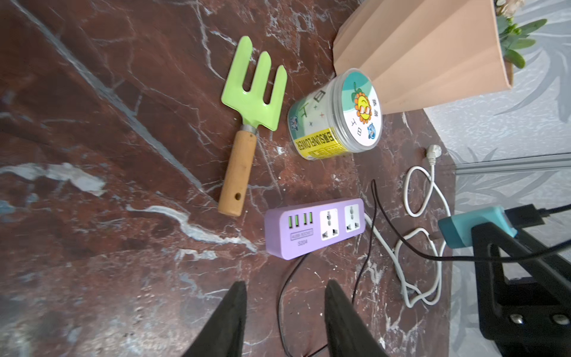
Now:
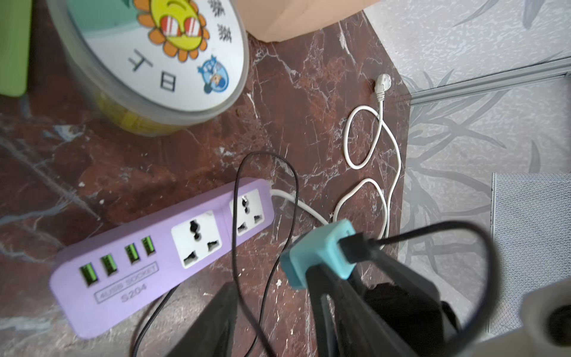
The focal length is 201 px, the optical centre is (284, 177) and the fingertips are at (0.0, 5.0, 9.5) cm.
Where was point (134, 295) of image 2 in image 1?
[302, 244]
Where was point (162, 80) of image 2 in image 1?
[358, 130]
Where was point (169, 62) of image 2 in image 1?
[360, 123]
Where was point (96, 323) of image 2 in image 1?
[289, 251]
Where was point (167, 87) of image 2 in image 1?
[359, 134]
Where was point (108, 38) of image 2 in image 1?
[348, 113]
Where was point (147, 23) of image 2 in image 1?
[356, 108]
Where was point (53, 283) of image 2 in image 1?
[280, 219]
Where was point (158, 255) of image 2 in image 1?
[313, 225]
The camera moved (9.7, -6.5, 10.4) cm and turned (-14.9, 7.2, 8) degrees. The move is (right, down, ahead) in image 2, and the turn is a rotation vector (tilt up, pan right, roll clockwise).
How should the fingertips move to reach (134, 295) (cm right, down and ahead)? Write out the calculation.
Match in image 1: (302, 244)
Lens distortion: small
Corrected for the turn = (302, 244) rotated by (14.9, -7.2, -8) degrees = (281, 188)
Parallax in x = 281 - 134 = 147 px
Pixels from centre = 281 - 284 = -3 px
Depth = (focal length * move right - pixels from centre * move ahead) / parallax = (201 * 9.7 - (-3) * 10.4) / 147 = (1949.7 - (-31.2)) / 147 = 1980.9 / 147 = 13.5 cm
Right of the camera: about -10.1 cm
Down from the camera: about 7.4 cm
From the fingertips = (right, down, depth) - fingertips = (-10.1, 7.4, 13.5) - (0.0, 5.0, 9.5) = (-10.1, 2.4, 4.0) cm
Between the fingers? no
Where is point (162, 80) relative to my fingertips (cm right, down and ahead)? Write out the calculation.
Match in image 1: (358, 130)
Lens distortion: small
Corrected for the turn = (358, 130) rotated by (14.9, -7.2, -8) degrees = (325, 64)
Parallax in x = 325 - 162 = 163 px
Pixels from centre = 325 - 284 = 41 px
Depth = (focal length * move right - pixels from centre * move ahead) / parallax = (201 * 9.7 - 41 * 10.4) / 163 = (1949.7 - 426.4) / 163 = 1523.3 / 163 = 9.3 cm
Right of the camera: about -5.7 cm
Down from the camera: about -4.3 cm
From the fingertips = (right, down, depth) - fingertips = (-5.7, -4.3, 9.3) - (0.0, 5.0, 9.5) = (-5.7, -9.3, -0.2) cm
Between the fingers? no
